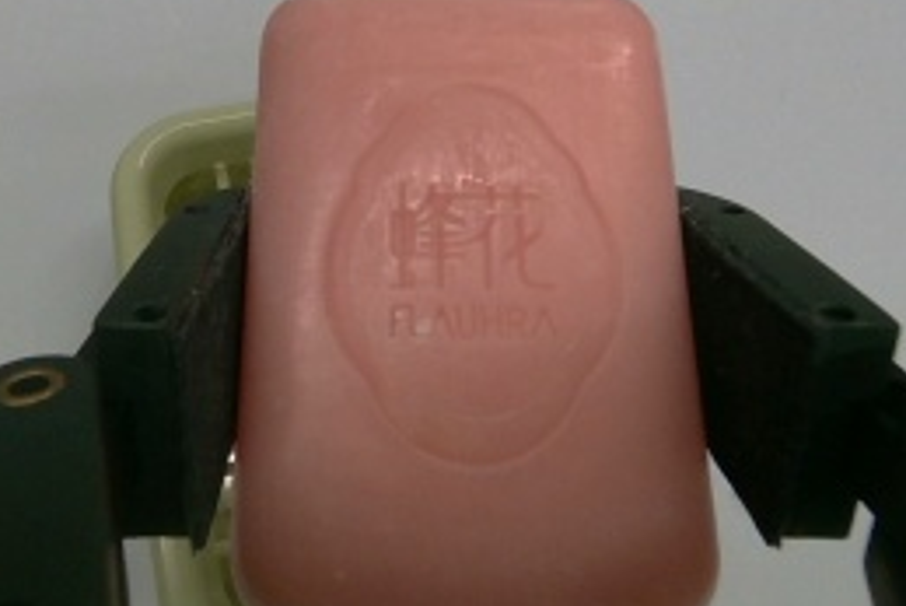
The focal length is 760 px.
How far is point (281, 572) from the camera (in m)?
0.071
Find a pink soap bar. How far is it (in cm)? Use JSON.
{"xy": [473, 478], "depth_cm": 7.2}
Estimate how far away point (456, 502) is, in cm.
7.1
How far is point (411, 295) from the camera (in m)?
0.077
